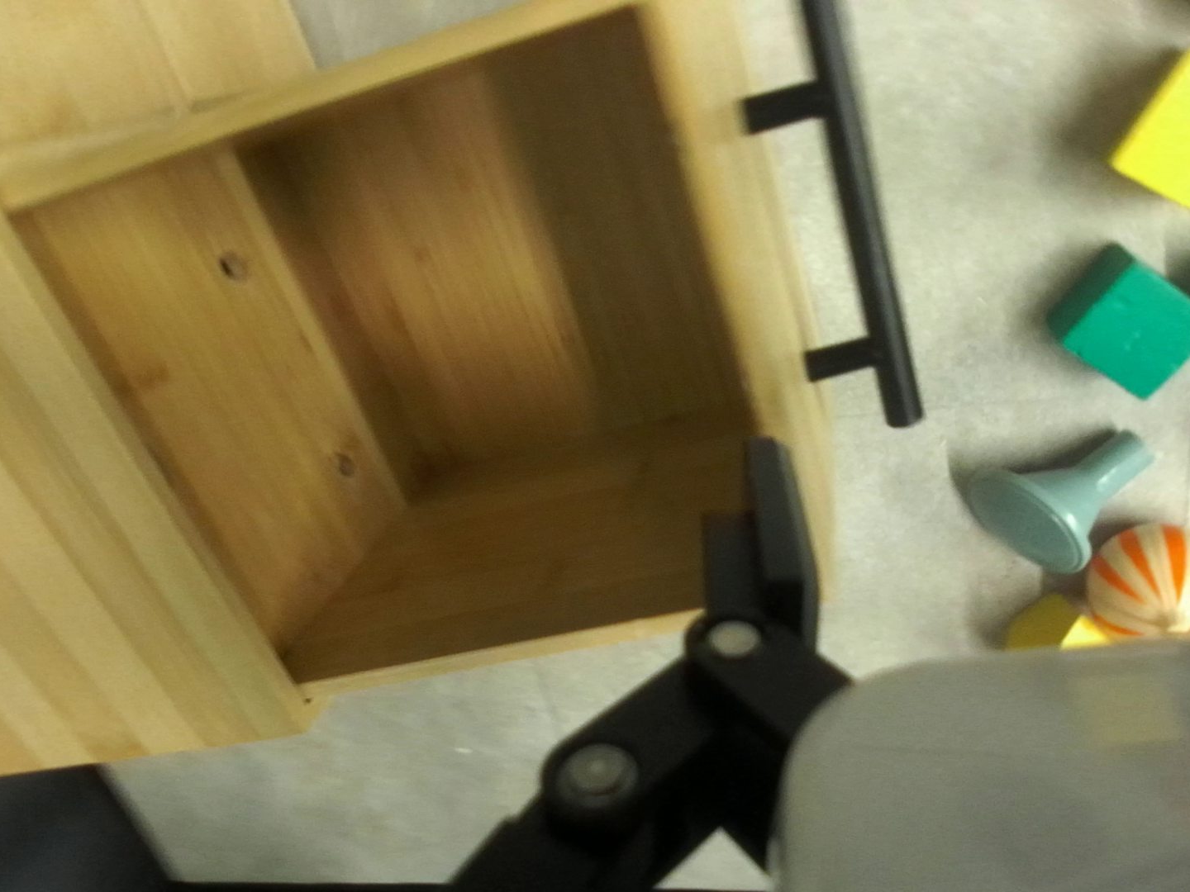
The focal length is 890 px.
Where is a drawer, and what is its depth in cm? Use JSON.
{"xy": [752, 314], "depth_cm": 20.4}
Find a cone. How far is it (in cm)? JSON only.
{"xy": [1039, 514], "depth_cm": 33.8}
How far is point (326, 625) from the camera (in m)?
0.291
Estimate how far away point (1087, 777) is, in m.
0.071
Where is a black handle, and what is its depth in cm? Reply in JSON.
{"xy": [865, 216], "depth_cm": 25.1}
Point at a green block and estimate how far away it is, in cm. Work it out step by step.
Pixel: (1133, 321)
Opposite edges: (1075, 282), (1182, 365)
Size in pixels = √((1182 − 1075)² + (365 − 282)²) = 135 px
Real size ≈ 4.7 cm
Depth = focal length × real size ÷ size in pixels = 890 × 4.7 ÷ 135 = 31.0 cm
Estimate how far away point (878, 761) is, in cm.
7.4
